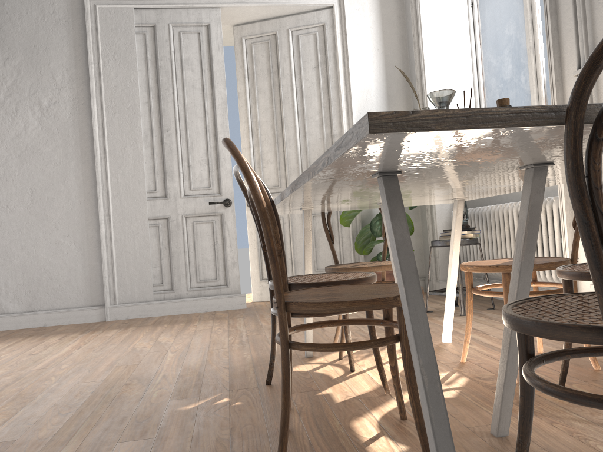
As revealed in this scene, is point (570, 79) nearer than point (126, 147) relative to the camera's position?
Yes

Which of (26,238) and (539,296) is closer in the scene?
(539,296)

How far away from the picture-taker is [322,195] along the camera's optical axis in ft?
5.58

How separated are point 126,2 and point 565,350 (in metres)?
4.83

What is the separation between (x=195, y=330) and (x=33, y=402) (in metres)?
1.60

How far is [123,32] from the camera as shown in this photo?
15.5 feet

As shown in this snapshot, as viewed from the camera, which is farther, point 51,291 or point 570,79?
point 51,291

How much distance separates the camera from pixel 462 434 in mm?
1550

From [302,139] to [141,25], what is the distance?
1.81 metres

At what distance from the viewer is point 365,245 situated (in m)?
4.86

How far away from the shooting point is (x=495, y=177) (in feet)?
4.96

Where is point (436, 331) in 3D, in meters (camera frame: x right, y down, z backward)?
(0.80, 0.60, -3.10)

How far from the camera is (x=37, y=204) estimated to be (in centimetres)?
461

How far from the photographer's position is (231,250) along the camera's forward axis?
485cm

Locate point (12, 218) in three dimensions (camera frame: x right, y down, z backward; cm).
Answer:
(-253, -10, -457)

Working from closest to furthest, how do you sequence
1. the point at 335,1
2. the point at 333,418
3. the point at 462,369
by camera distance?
1. the point at 333,418
2. the point at 462,369
3. the point at 335,1

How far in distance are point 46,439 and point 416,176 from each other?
1.49 meters

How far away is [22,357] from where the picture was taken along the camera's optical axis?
323 centimetres

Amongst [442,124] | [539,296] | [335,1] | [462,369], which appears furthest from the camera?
[335,1]

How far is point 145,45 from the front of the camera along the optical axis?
481 centimetres

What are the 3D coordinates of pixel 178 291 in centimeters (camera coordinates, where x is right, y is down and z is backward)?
(-112, 56, -478)

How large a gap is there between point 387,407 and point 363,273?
0.56 m

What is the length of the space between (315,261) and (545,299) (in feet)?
13.1
